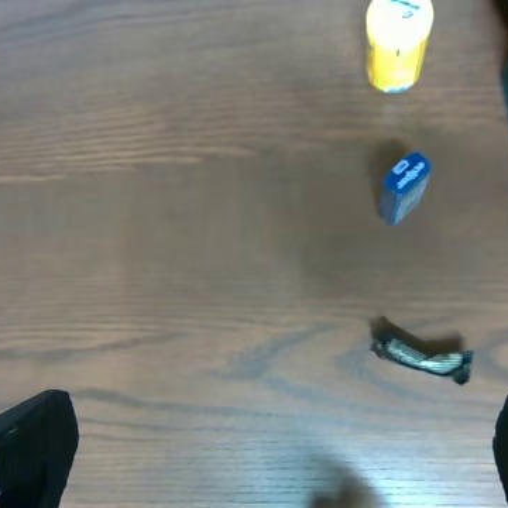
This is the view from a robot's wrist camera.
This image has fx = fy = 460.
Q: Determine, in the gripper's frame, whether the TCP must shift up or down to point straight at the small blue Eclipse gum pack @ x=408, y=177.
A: Down
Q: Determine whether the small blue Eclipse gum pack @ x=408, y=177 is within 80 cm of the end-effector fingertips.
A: Yes
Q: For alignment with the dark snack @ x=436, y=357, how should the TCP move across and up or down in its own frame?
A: Right by 12.6 cm; down by 16.6 cm
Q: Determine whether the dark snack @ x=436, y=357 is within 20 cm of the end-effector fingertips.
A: No
